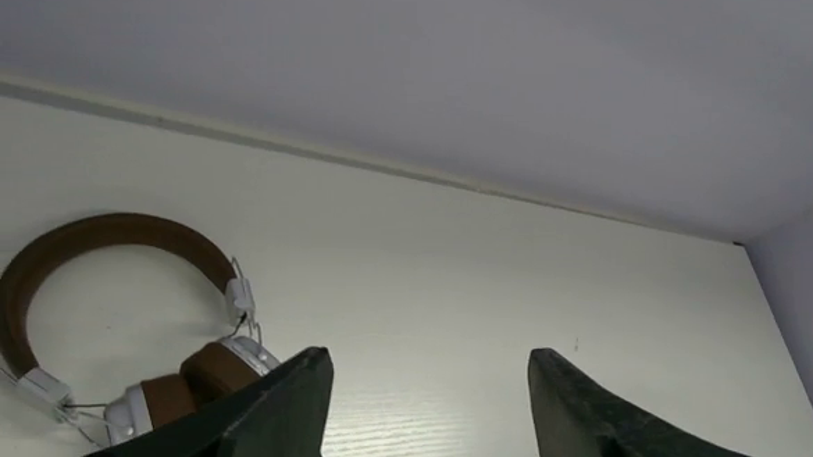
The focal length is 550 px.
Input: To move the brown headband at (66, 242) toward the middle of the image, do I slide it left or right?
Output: Right
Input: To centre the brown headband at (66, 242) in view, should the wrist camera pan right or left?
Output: Left
